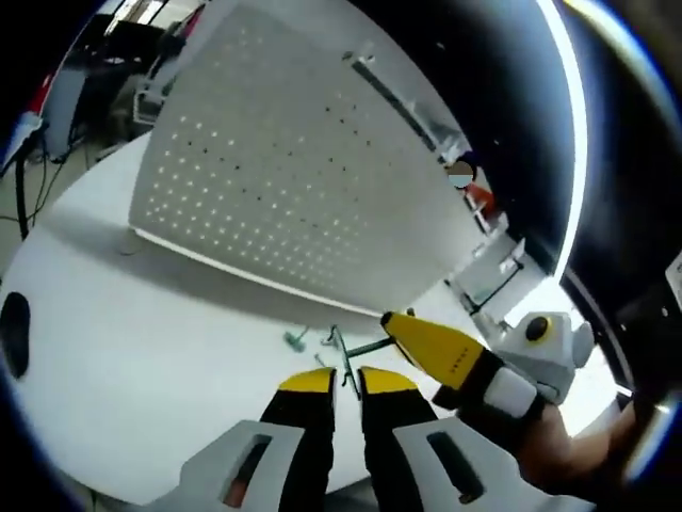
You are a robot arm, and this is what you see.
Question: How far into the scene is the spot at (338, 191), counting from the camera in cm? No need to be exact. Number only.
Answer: 33

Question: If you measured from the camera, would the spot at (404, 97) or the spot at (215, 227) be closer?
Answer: spot at (215, 227)

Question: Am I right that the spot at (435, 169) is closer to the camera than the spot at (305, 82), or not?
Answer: Nope.

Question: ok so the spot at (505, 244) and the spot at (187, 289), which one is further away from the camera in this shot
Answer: spot at (505, 244)

